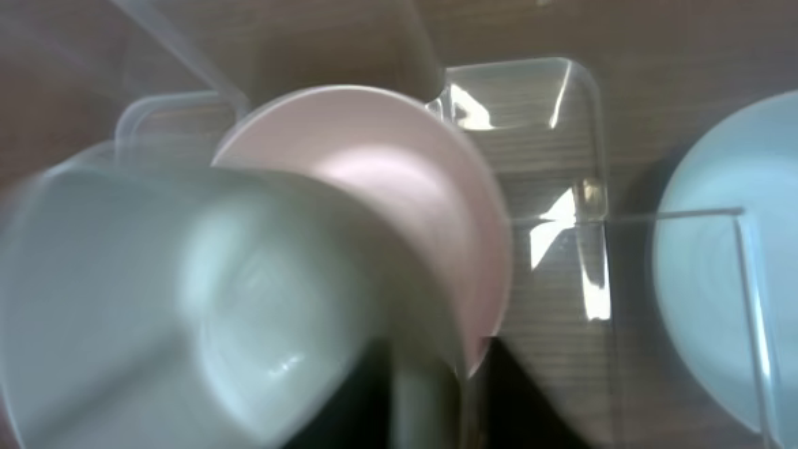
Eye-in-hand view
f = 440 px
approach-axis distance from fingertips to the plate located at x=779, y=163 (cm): 10.8
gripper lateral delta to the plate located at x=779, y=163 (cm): right by 14.9
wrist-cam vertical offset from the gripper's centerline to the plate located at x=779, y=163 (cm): up by 0.8
